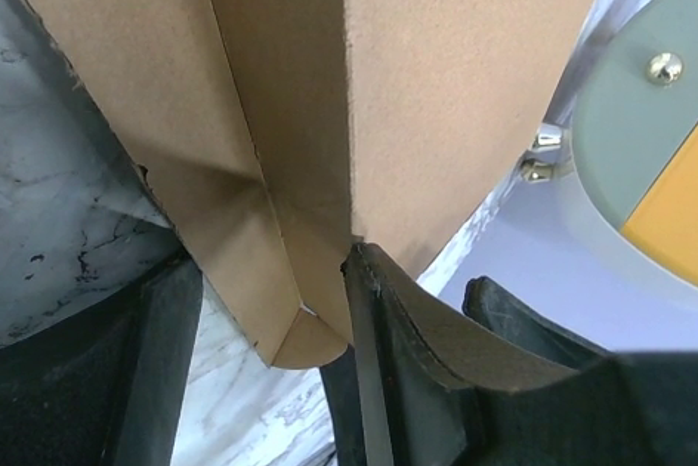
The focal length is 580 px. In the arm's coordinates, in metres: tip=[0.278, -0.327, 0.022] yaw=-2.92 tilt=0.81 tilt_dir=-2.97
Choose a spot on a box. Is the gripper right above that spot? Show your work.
Box: pixel (333, 93)
Spot straight below the gripper: (243, 232)
Error right in the image ≈ 0.003 m
Error up in the image ≈ 0.063 m
Image right, in the arm's axes = (cos(yaw), sin(yaw)) = (cos(-2.92), sin(-2.92)) = (-0.976, -0.220)
Image up, in the arm's axes = (-sin(yaw), cos(yaw)) = (0.220, -0.976)
Move = error right × image right + error up × image up = 0.003 × (-0.976, -0.220) + 0.063 × (0.220, -0.976) = (0.011, -0.062) m
New position = tip + move = (0.278, -0.327) + (0.011, -0.062) = (0.289, -0.389) m
Distance to move = √(0.011² + (-0.062)²) = 0.063 m
Lined up (within 0.02 m)? 0.063 ≥ 0.02, so no
